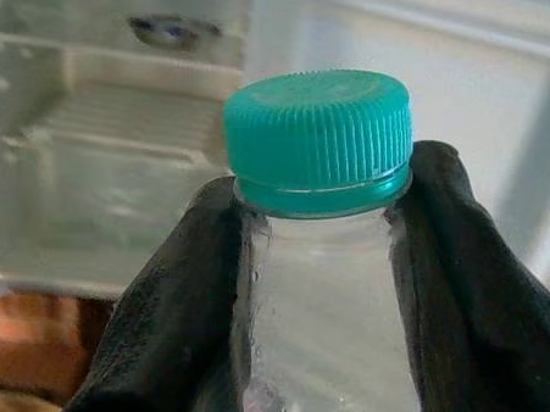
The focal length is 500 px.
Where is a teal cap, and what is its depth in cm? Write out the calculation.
Location: (318, 143)
Edge pixels: (227, 152), (413, 138)
Size in the image = sqrt((413 - 227)^2 + (152 - 138)^2) = 187 px
Physical size ≈ 2.8 cm
Depth = focal length * physical size / size in the image = 500 * 2.8 / 187 = 7.5 cm
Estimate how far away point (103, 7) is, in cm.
88.0
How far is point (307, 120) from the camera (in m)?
0.068
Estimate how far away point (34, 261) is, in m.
0.873
